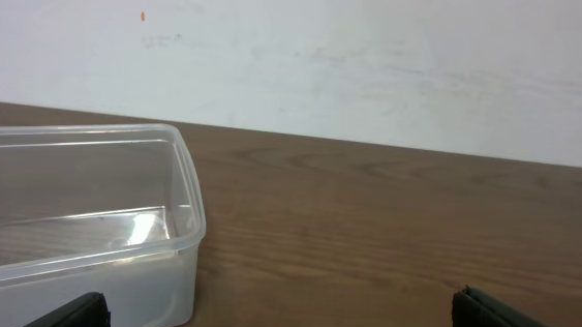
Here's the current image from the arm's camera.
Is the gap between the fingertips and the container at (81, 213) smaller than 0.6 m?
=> yep
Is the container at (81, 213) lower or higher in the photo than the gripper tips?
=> higher
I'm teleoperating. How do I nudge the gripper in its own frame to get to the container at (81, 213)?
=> left 0.223 m, down 0.109 m, forward 0.234 m
